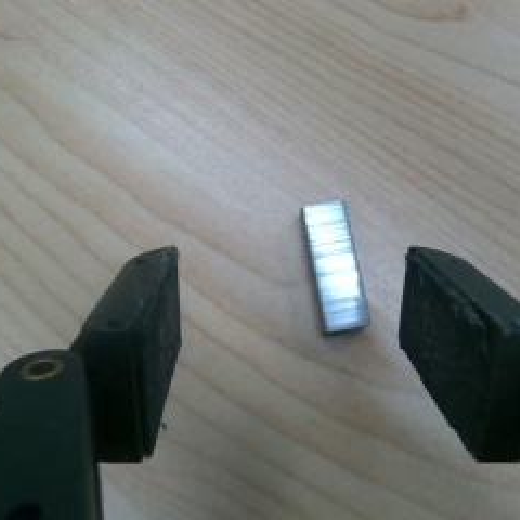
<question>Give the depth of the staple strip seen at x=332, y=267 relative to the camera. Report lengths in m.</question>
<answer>0.131 metres from the camera.</answer>
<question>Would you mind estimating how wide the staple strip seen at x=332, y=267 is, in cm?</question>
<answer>About 1.3 centimetres.</answer>
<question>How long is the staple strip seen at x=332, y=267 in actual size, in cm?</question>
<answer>About 3.6 centimetres.</answer>
